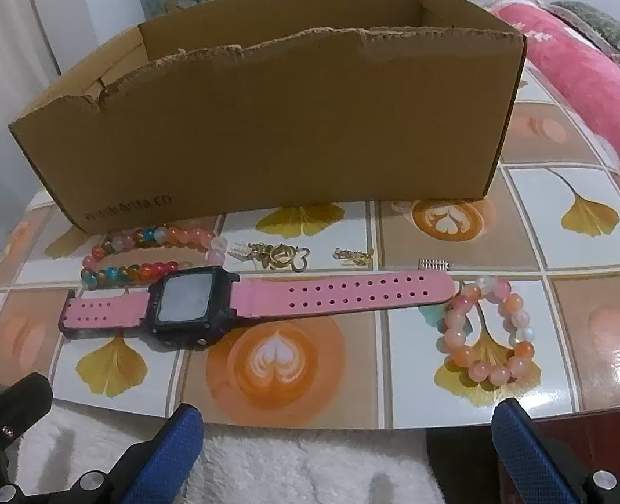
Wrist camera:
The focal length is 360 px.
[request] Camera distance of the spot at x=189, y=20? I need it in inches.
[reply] 12.5 in.
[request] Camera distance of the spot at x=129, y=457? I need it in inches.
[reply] 2.9 in.
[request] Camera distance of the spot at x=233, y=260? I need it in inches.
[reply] 8.1 in.
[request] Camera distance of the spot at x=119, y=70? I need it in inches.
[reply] 10.8 in.
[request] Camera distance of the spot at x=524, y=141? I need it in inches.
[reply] 9.6 in.
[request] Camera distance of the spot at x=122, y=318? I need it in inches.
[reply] 7.0 in.
